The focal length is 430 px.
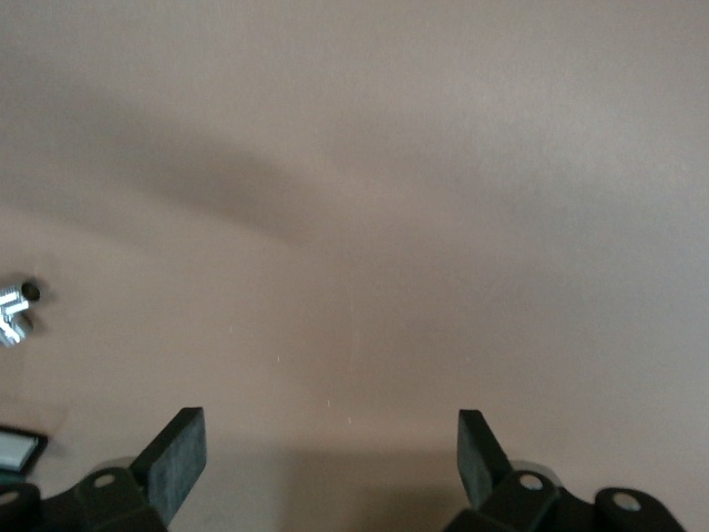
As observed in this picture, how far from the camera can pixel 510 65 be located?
0.24 metres

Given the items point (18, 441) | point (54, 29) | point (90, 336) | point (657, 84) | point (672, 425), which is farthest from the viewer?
point (672, 425)

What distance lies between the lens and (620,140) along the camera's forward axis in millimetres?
268

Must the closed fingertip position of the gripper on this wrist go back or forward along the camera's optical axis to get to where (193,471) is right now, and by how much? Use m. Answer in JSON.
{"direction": "back", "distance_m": 0.022}

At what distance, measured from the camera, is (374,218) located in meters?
0.28

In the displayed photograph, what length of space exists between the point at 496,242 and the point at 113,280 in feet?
0.85

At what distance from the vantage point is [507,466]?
118 millimetres

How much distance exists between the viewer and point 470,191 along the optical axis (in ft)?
0.91

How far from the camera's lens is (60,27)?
0.22m

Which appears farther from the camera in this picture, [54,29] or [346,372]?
[346,372]

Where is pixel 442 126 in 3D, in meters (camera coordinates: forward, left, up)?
(0.257, -0.051, 0.086)

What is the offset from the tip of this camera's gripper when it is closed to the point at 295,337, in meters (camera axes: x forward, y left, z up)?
(0.152, 0.036, 0.013)

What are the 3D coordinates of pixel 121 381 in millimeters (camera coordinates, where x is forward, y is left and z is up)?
(322, 179, -84)

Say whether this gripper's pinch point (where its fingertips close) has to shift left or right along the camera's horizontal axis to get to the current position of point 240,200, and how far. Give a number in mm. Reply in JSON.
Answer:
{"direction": "left", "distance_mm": 63}

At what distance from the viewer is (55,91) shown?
0.762 ft

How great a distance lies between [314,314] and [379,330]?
50mm

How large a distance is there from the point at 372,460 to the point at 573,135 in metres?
0.30

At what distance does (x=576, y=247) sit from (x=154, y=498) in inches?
11.41

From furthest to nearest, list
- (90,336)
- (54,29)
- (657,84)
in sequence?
(90,336), (657,84), (54,29)

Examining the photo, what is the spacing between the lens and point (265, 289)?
11.68 inches

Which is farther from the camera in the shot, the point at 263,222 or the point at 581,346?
the point at 581,346

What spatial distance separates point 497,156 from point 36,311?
0.32 m

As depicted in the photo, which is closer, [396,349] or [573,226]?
[573,226]

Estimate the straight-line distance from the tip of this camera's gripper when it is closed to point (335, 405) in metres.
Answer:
0.19

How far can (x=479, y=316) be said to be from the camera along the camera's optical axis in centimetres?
32.0

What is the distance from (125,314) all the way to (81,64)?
6.18 inches

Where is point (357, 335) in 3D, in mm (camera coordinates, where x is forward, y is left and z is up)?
(319, 1, -48)
